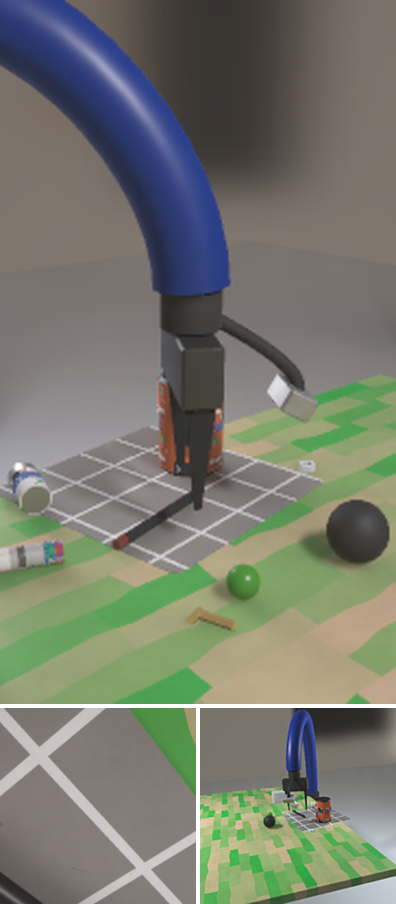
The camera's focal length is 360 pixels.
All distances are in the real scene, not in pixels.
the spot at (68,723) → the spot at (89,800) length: 3 cm
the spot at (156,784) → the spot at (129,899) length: 5 cm
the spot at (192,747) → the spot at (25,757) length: 6 cm
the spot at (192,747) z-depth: 12 cm
